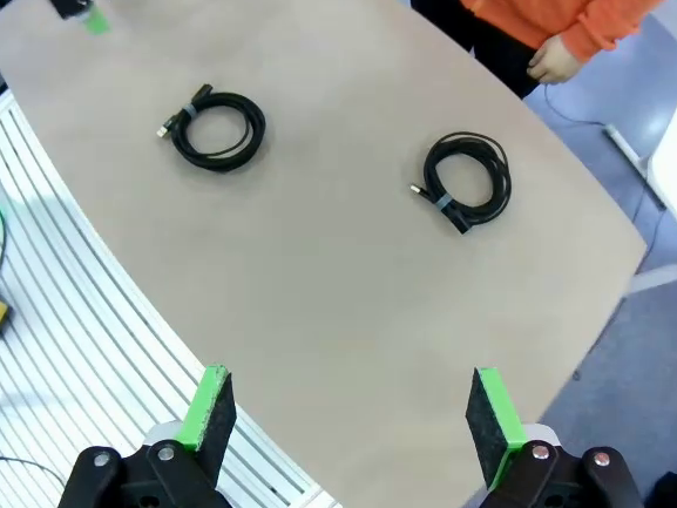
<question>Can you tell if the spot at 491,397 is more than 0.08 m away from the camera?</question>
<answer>Yes</answer>
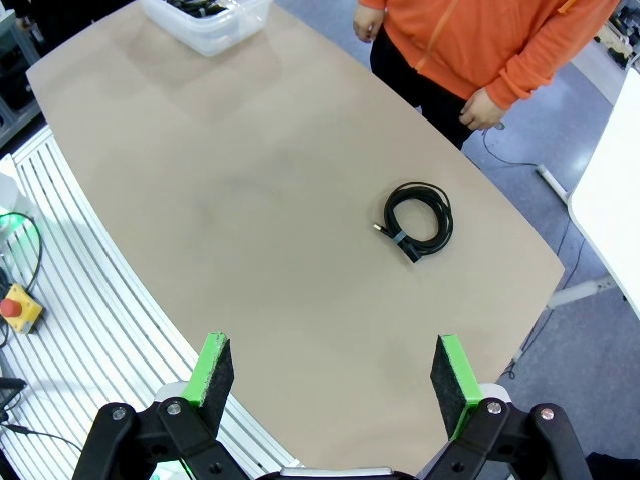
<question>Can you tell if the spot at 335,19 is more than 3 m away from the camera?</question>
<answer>No</answer>
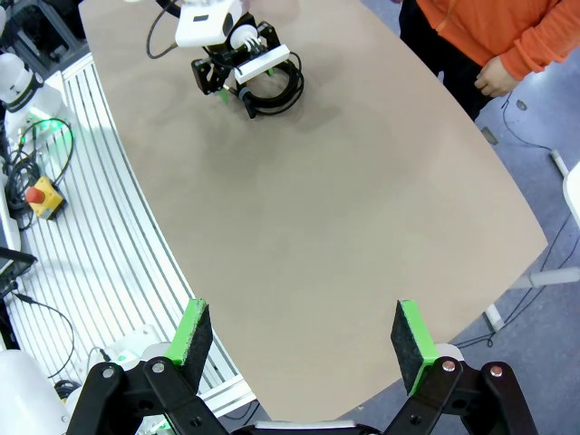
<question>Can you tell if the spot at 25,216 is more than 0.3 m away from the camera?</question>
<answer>Yes</answer>
